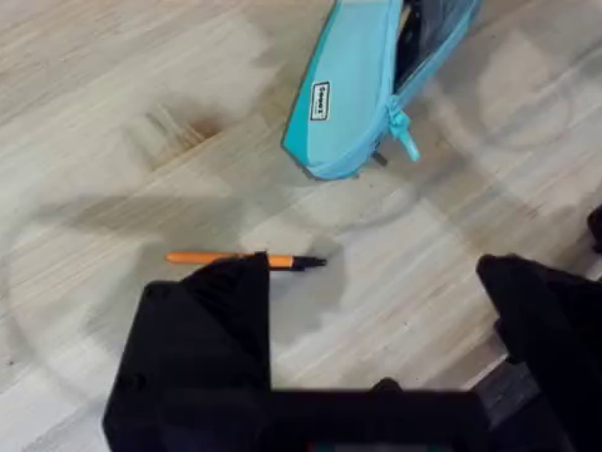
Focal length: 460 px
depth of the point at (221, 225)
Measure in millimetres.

About 411 mm.

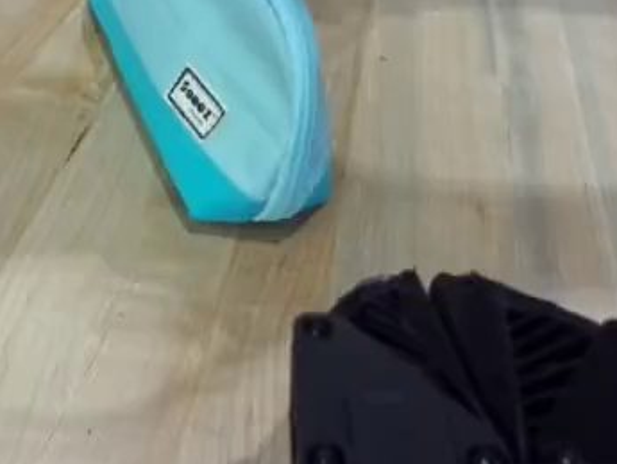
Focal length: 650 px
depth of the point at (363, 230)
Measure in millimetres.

About 324 mm.

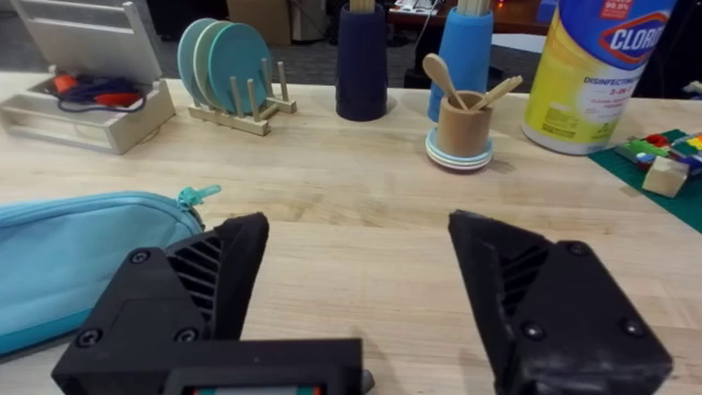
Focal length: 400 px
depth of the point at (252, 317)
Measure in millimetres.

About 323 mm.

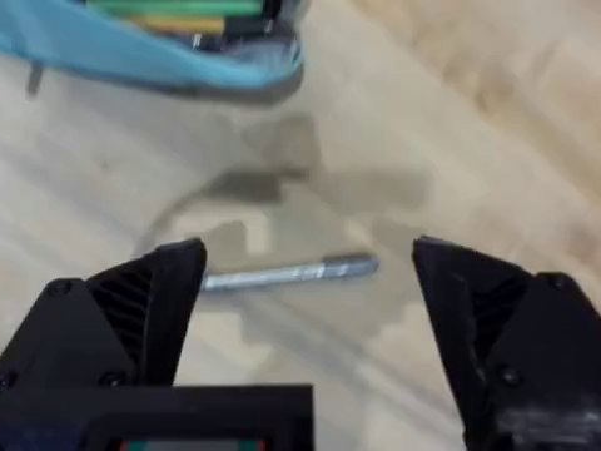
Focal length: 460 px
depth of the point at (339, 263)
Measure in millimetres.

About 363 mm.

